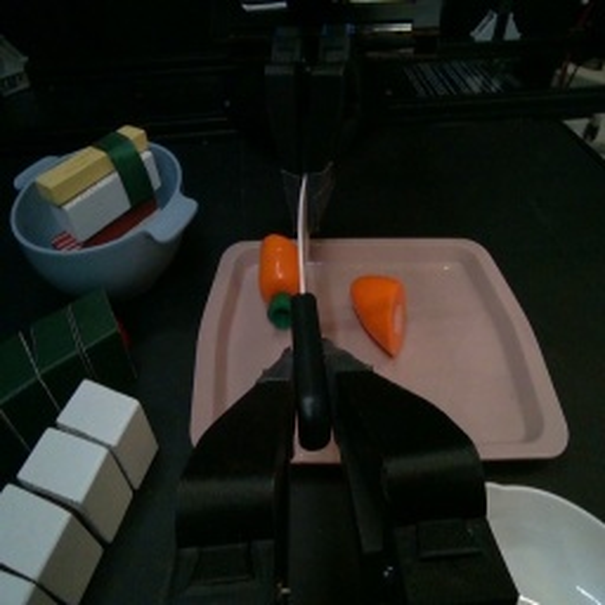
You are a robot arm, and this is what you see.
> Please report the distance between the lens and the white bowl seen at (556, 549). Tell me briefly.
Estimated at 162 millimeters.
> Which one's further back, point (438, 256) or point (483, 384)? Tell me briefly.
Point (438, 256), by depth.
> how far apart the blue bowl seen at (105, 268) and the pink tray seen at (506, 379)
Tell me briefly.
Just about 264 millimeters.
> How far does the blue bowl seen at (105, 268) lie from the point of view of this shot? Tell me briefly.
The blue bowl seen at (105, 268) sits about 240 millimeters away.
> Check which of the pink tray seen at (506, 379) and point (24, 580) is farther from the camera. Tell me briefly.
The pink tray seen at (506, 379) is the farther one.
